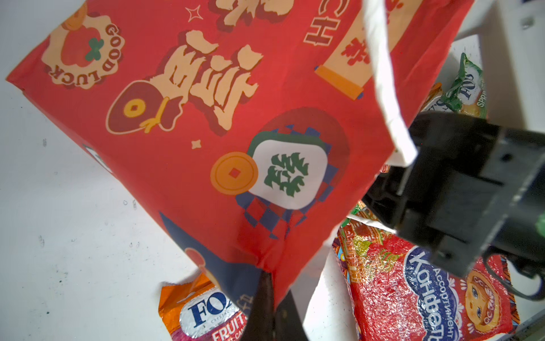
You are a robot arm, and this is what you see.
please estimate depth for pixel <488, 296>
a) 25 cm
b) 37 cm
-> a
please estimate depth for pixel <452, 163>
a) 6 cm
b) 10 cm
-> b
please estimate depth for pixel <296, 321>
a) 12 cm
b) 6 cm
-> b
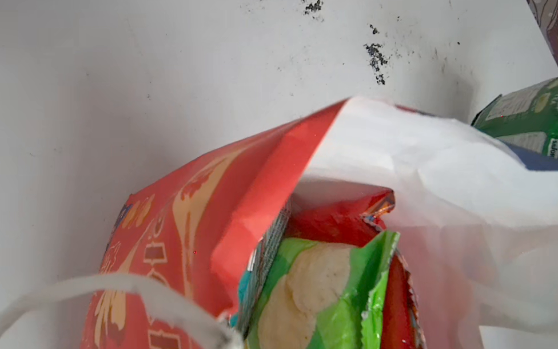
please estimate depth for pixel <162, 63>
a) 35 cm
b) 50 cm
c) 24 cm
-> a
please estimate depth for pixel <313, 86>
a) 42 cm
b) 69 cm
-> a
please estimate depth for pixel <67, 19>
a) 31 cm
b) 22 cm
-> a
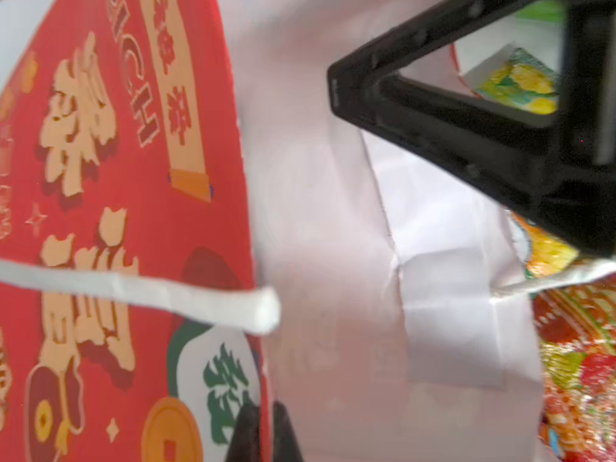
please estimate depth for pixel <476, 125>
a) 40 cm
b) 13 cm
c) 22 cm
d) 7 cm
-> b
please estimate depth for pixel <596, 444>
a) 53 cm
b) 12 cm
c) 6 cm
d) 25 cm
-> d
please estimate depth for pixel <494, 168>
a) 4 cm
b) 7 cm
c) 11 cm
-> c
